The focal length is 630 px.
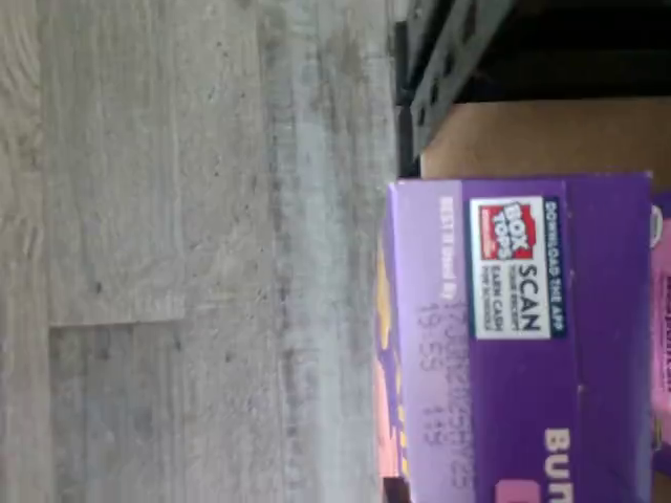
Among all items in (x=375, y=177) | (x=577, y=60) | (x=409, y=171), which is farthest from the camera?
(x=375, y=177)

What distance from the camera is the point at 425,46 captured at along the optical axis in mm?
322

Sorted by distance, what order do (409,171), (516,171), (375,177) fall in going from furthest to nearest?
(375,177) > (409,171) > (516,171)

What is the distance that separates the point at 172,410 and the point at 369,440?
0.126 metres

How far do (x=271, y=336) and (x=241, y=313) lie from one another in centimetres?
2.4

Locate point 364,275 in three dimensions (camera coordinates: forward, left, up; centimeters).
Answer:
(41.2, -1.3, -0.8)

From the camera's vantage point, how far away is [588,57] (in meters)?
0.287

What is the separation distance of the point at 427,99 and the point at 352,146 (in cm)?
10.9

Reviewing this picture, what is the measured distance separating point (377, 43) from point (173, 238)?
0.610 feet

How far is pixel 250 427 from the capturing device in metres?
0.402

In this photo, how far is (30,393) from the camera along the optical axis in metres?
0.399

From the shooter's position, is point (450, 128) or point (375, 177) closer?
point (450, 128)

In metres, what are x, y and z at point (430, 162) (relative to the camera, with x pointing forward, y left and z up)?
(0.343, -0.047, 0.054)

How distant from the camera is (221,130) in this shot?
1.355 ft

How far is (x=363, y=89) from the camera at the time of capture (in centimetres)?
41.9

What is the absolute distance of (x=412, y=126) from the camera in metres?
0.381

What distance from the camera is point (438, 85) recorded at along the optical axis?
27.7 cm

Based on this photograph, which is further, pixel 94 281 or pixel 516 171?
pixel 94 281

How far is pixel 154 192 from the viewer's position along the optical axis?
409mm

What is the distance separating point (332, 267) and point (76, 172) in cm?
17.6

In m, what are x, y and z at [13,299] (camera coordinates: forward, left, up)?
(0.402, 0.209, -0.023)

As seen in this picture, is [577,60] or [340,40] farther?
[340,40]

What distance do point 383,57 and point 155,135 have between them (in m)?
0.158
